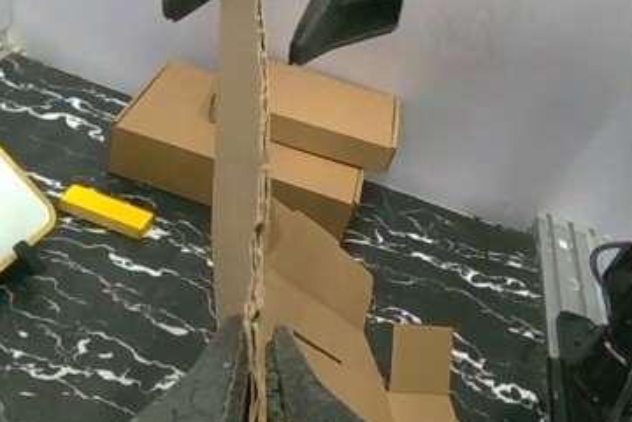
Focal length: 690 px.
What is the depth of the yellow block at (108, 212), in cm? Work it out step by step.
Physical size ~ 9.0 cm
Edges: (63, 195), (148, 227)
Size in the image = sqrt((148 - 63)**2 + (227 - 195)**2) = 91 px
Depth = focal length * physical size / size in the image = 690 * 9.0 / 91 = 68.2 cm
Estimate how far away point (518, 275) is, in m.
0.777
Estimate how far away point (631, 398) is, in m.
0.620
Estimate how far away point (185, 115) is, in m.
0.743
